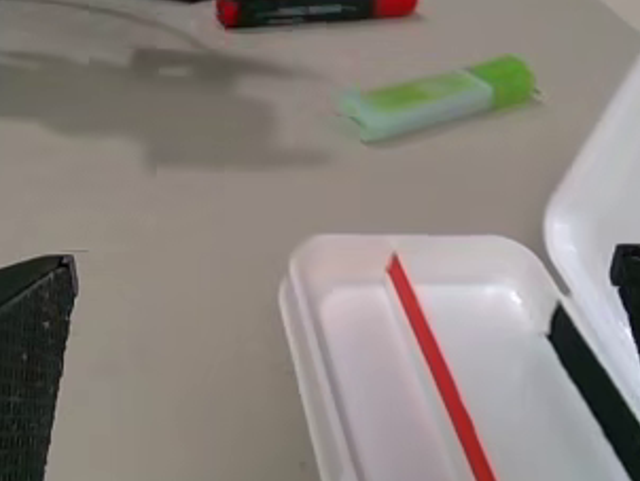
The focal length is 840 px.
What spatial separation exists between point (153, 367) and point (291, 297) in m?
0.051

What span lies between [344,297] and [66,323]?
0.692 ft

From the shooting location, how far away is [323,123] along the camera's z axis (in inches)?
15.59

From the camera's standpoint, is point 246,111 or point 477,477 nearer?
point 477,477

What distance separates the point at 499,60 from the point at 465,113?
0.044 meters

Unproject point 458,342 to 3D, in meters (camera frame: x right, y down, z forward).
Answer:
(0.048, 0.036, 0.297)

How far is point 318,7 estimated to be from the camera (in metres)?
0.473

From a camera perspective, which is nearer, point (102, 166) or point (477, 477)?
point (477, 477)

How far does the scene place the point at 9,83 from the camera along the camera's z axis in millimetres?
385

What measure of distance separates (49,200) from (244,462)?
0.135 m

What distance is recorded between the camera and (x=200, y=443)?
0.257m

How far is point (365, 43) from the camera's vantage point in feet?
1.567

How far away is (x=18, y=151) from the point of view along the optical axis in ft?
1.124

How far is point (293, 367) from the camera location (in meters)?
0.284

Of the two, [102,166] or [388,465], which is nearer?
[388,465]

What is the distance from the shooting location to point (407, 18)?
0.516 metres

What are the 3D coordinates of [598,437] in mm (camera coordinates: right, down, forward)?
(89, 63, 273)

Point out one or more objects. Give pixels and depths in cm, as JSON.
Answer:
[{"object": "pencil case", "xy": [526, 431], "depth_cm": 27.1}]
